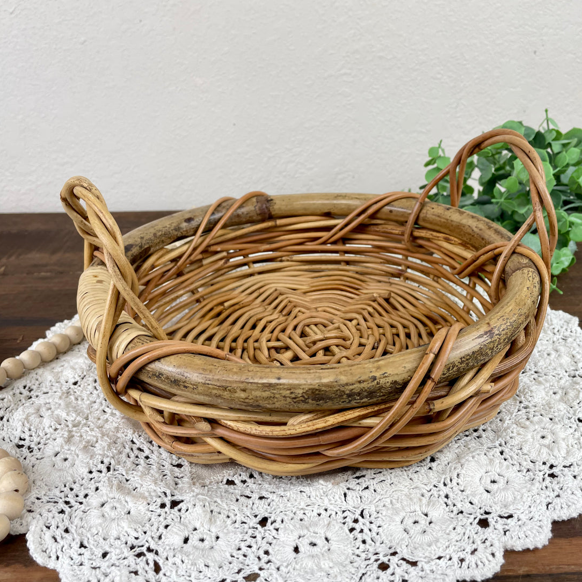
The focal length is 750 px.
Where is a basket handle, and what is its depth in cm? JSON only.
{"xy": [533, 191], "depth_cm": 49.9}
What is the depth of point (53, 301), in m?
0.68
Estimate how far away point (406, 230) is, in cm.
62.4
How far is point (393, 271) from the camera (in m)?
0.66
